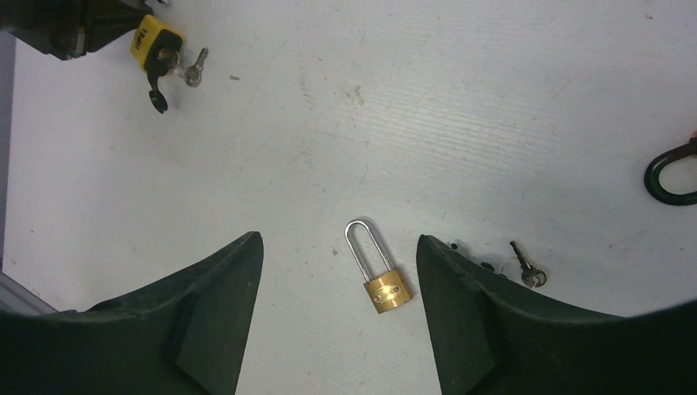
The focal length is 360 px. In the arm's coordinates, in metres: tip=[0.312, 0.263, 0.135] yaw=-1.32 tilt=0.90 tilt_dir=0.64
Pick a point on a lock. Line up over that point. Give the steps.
Lock: at (158, 40)
Spot straight below the gripper: (415, 211)
Offset right in the image ≈ -0.241 m
Offset up in the image ≈ 0.153 m
Image right, in the arm's axes = (cos(yaw), sin(yaw)) = (cos(-1.32), sin(-1.32)) = (0.248, -0.969)
Image up, in the arm's axes = (-sin(yaw), cos(yaw)) = (0.969, 0.248)
Move = offset right × image right + offset up × image up = -0.241 × (0.248, -0.969) + 0.153 × (0.969, 0.248) = (0.088, 0.271) m
Target = tip + move = (0.312, 0.263) + (0.088, 0.271) = (0.400, 0.534) m
Length of the move = √(0.088² + 0.271²) = 0.285 m
Lined up to begin with (within 0.02 m)? 0.285 ≥ 0.02, so no
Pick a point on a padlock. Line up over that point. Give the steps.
Padlock: at (388, 290)
Spot straight below the gripper: (415, 211)
Offset right in the image ≈ -0.016 m
Offset up in the image ≈ -0.059 m
Image right, in the arm's axes = (cos(yaw), sin(yaw)) = (cos(-1.32), sin(-1.32)) = (0.248, -0.969)
Image up, in the arm's axes = (-sin(yaw), cos(yaw)) = (0.969, 0.248)
Move = offset right × image right + offset up × image up = -0.016 × (0.248, -0.969) + (-0.059) × (0.969, 0.248) = (-0.061, 0.001) m
Target = tip + move = (0.312, 0.263) + (-0.061, 0.001) = (0.251, 0.264) m
Length of the move = √((-0.061)² + 0.001²) = 0.061 m
Lined up to begin with (within 0.02 m)? 0.061 ≥ 0.02, so no
